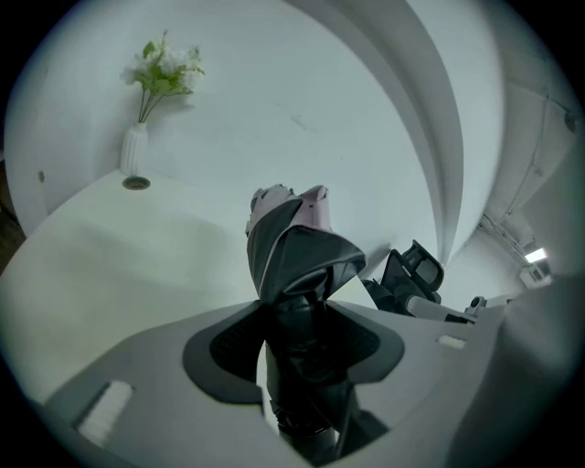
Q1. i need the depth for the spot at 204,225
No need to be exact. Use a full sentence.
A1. The depth of the spot at 204,225 is 10 in.

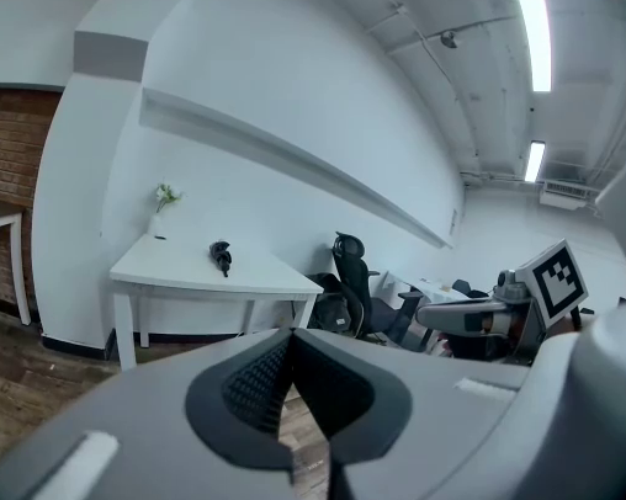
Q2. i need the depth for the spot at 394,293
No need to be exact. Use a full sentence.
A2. The depth of the spot at 394,293 is 101 in.

